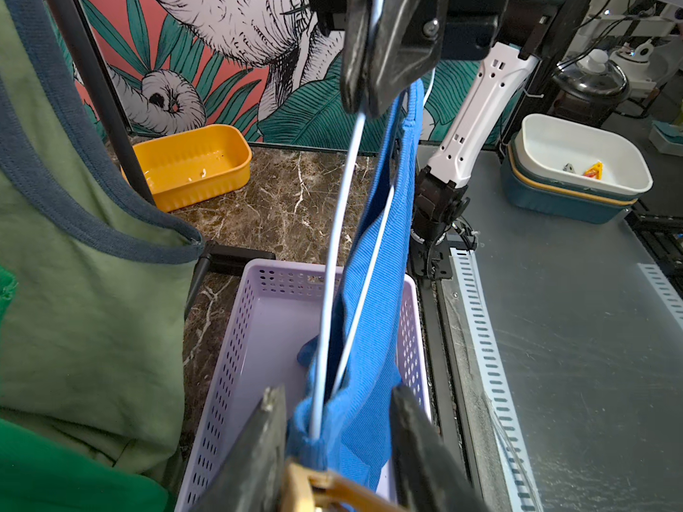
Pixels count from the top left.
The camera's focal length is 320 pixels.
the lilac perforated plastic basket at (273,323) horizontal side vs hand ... left
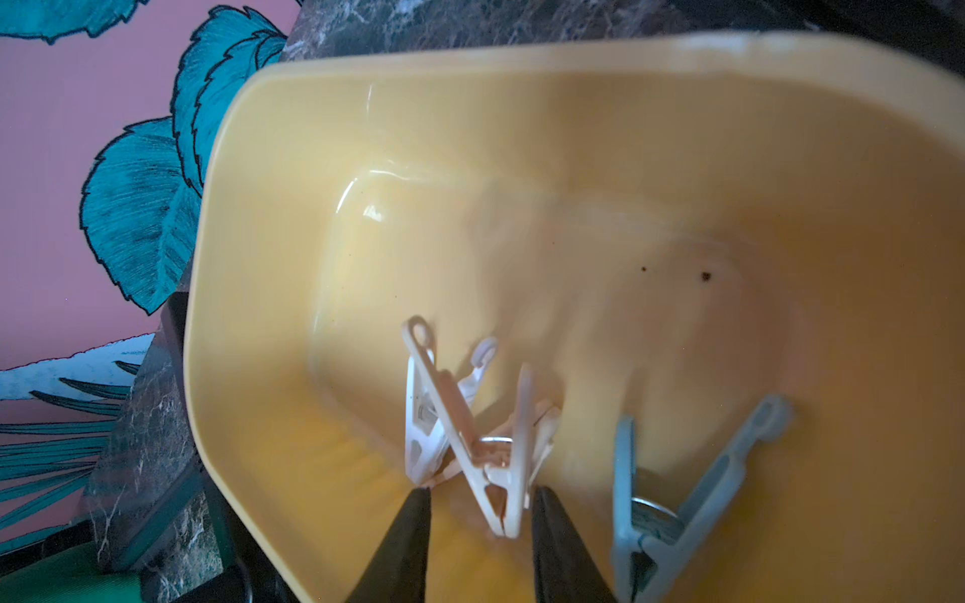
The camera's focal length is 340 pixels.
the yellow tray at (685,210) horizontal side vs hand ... right
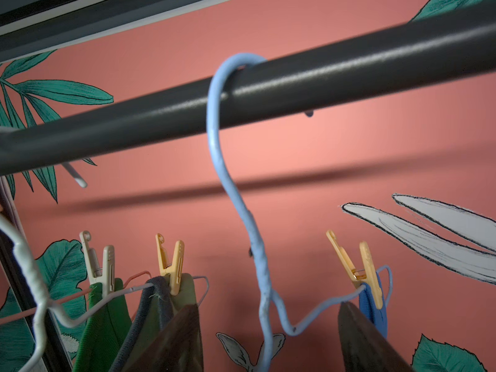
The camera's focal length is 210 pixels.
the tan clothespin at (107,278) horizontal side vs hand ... left
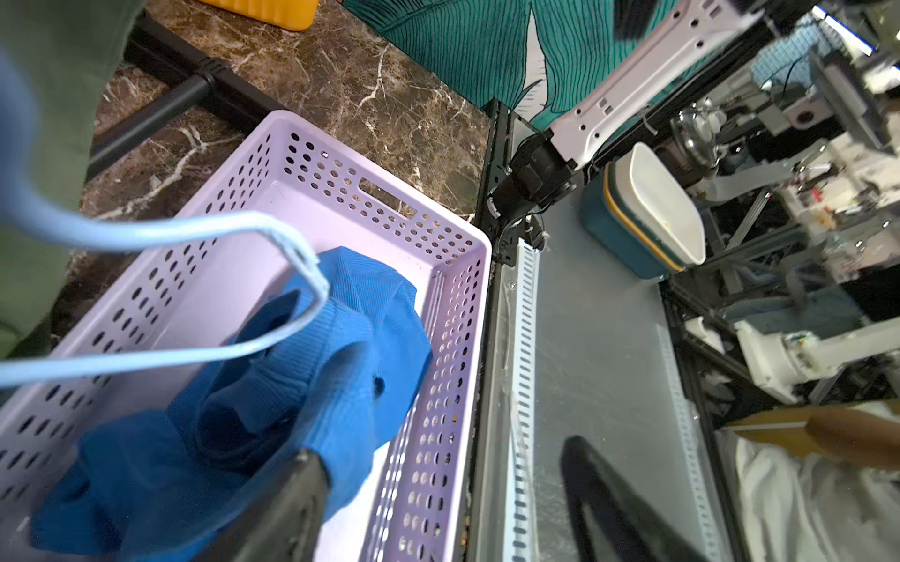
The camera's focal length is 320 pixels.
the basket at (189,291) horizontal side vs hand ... left
